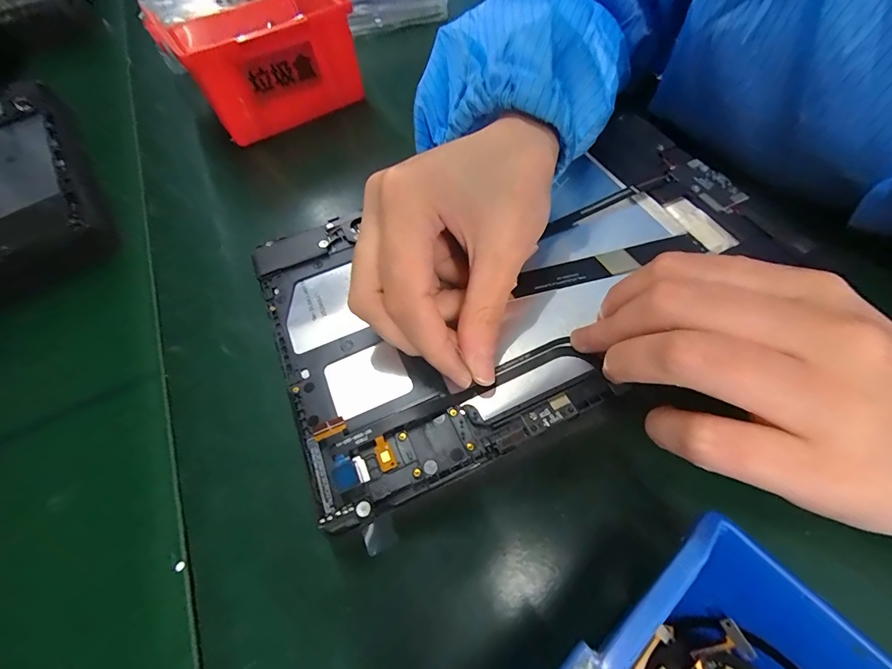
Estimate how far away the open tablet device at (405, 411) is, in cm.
18.6
